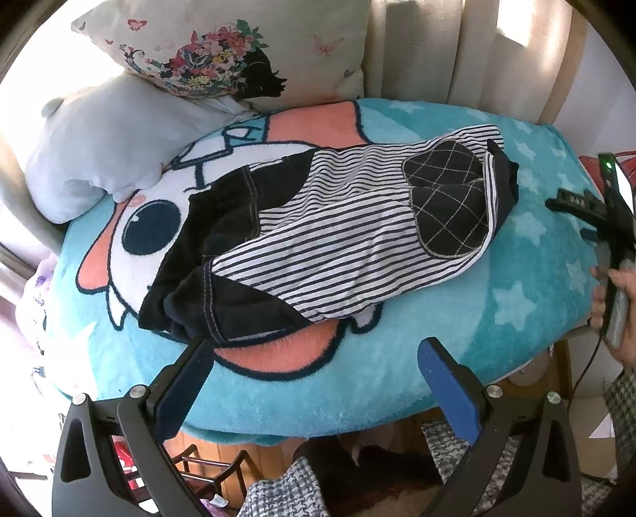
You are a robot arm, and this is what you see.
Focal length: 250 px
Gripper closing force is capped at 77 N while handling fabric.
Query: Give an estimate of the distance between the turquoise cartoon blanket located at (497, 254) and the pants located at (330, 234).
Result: 187 mm
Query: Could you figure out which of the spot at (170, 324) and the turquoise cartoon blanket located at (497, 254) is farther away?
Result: The turquoise cartoon blanket located at (497, 254)
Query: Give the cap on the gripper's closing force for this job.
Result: 77 N
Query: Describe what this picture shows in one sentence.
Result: A folded black-and-white striped garment lies on a turquoise cartoon blanket with pillows behind it, while gripper jaws reach in from the bottom and a hand holds a dark device on the right.
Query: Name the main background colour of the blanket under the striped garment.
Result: The blanket is mainly turquoise.
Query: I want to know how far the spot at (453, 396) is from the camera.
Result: 71 mm
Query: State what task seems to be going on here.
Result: Folding clothes
